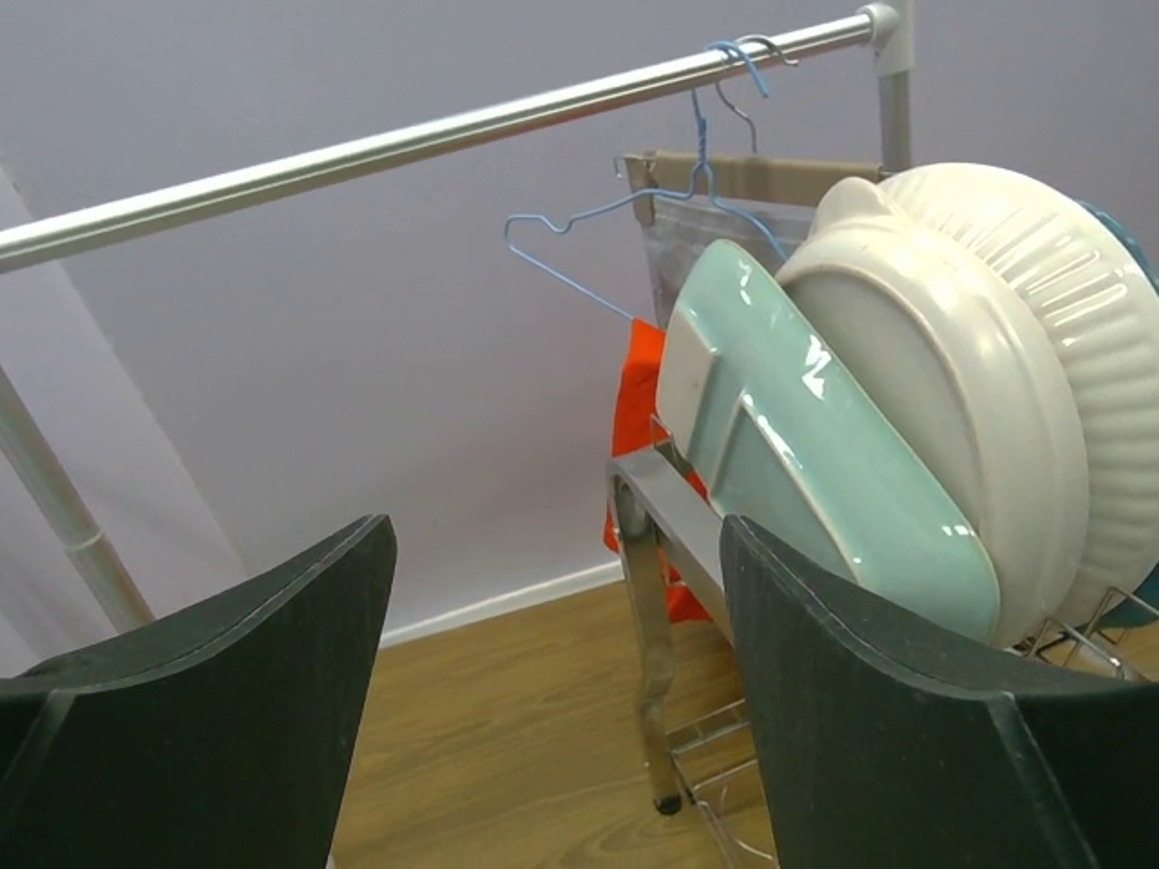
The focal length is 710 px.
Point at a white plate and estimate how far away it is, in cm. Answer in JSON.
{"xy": [938, 343], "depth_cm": 23.0}
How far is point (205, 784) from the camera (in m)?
0.078
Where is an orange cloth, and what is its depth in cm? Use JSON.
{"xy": [641, 366], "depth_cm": 58.7}
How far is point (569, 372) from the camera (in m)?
0.767
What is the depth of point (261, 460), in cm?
73.9
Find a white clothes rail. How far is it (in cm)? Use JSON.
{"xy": [842, 35], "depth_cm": 46.0}
